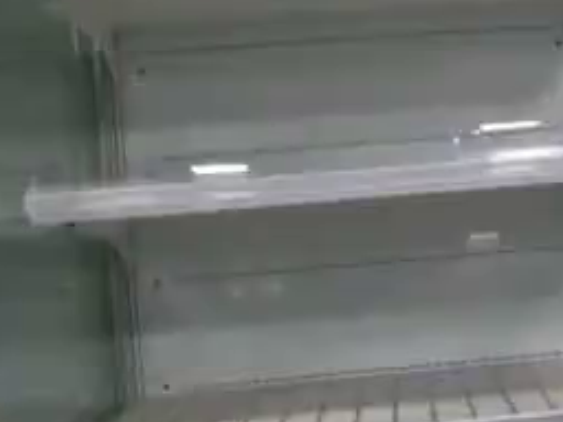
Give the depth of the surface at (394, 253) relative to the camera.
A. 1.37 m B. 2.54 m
A
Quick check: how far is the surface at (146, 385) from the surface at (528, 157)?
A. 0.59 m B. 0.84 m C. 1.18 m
B
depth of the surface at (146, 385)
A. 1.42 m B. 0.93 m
A
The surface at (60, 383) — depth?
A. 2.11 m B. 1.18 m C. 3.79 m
B
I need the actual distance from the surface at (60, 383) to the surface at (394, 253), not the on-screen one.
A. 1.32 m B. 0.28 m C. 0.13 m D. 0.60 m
D
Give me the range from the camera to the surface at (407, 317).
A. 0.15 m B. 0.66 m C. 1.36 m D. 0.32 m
C
